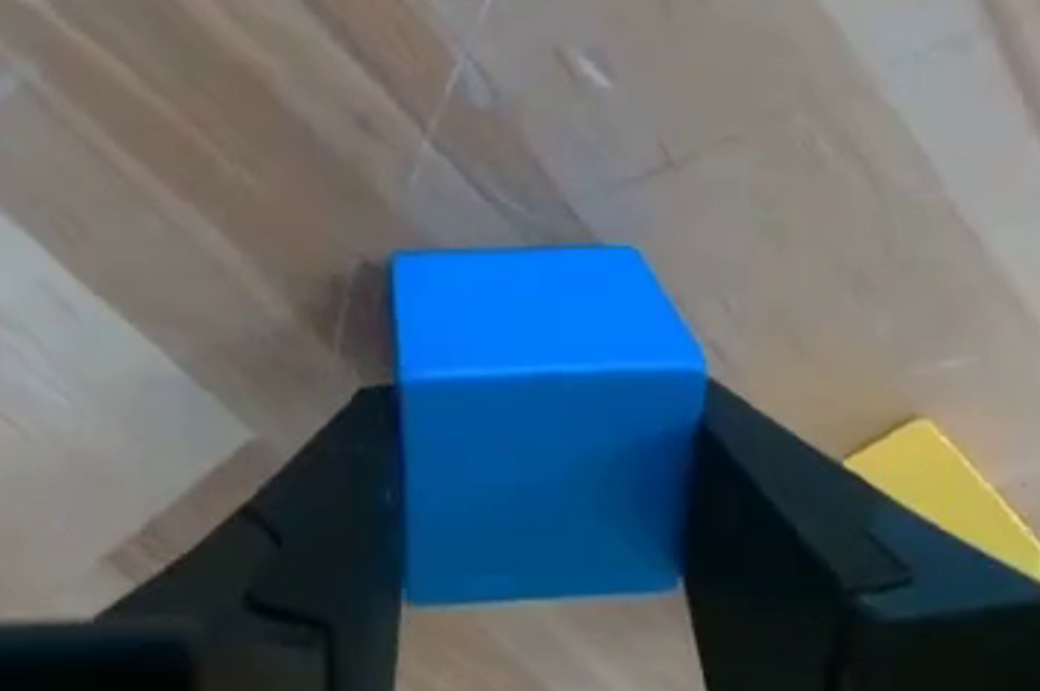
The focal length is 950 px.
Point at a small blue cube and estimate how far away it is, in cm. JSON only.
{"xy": [549, 352], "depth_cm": 9.6}
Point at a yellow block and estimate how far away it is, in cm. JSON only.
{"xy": [912, 464], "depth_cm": 13.1}
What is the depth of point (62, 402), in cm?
12.8
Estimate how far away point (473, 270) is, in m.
0.112
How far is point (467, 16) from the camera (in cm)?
10.9
